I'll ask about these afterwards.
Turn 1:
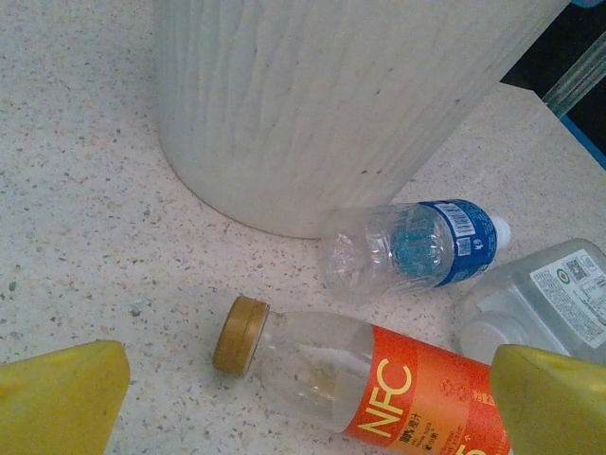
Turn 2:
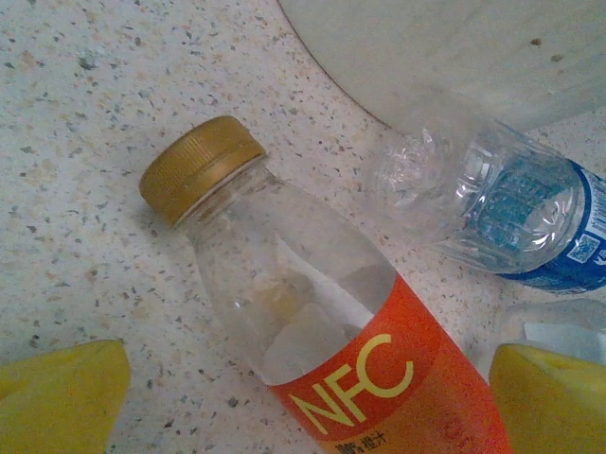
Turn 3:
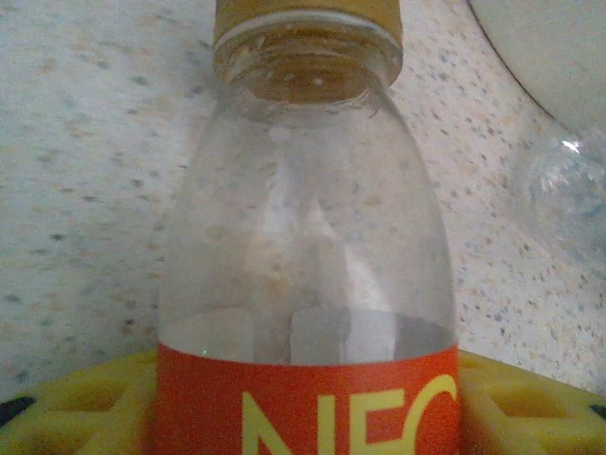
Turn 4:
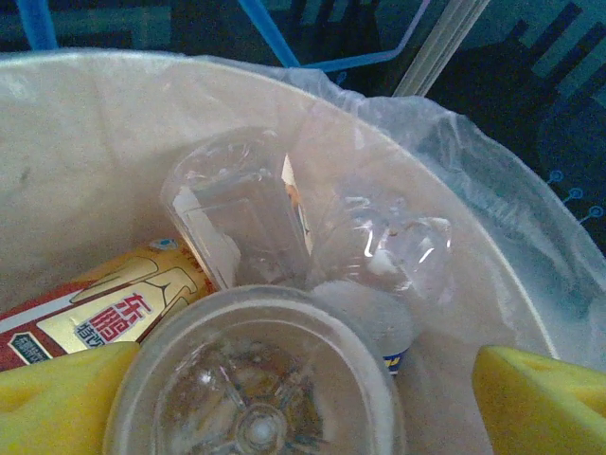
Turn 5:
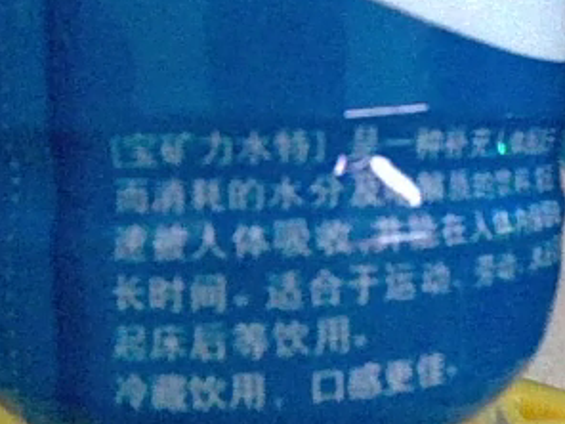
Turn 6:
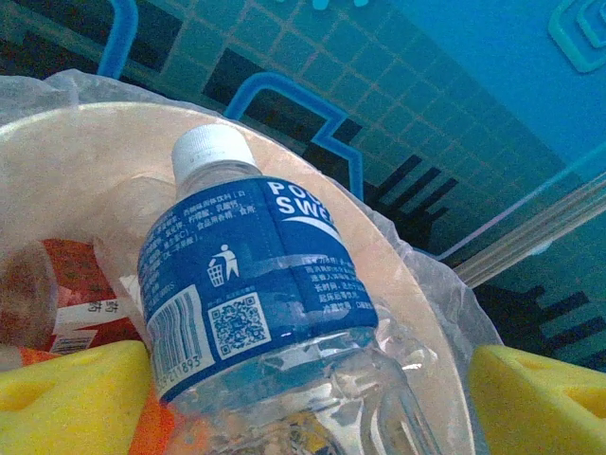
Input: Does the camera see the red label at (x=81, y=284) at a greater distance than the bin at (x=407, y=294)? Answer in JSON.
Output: {"estimate": false}
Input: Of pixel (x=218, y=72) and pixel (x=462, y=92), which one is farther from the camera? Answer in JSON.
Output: {"estimate": "pixel (x=462, y=92)"}
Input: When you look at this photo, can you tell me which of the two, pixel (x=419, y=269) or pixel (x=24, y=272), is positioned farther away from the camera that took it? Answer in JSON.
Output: {"estimate": "pixel (x=419, y=269)"}
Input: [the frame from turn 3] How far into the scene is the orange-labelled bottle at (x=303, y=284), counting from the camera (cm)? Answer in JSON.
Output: {"estimate_cm": 5.9}
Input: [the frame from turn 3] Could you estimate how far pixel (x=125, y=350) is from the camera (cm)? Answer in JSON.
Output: {"estimate_cm": 8.8}
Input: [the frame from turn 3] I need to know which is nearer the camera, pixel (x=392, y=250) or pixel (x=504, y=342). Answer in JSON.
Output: {"estimate": "pixel (x=392, y=250)"}
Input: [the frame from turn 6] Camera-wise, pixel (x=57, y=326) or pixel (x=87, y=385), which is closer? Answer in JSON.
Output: {"estimate": "pixel (x=87, y=385)"}
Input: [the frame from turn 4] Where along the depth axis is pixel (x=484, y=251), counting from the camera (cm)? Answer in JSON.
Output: {"estimate_cm": 16.2}
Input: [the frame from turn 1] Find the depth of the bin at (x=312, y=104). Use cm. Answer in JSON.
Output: {"estimate_cm": 18.4}
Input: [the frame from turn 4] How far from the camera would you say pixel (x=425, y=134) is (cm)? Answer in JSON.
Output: {"estimate_cm": 17.1}
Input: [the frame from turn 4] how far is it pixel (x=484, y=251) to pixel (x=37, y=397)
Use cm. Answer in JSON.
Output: {"estimate_cm": 16.1}
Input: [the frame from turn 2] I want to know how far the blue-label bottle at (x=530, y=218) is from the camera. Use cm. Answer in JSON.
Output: {"estimate_cm": 15.1}
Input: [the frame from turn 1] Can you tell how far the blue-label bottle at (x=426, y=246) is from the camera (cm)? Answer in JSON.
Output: {"estimate_cm": 24.3}
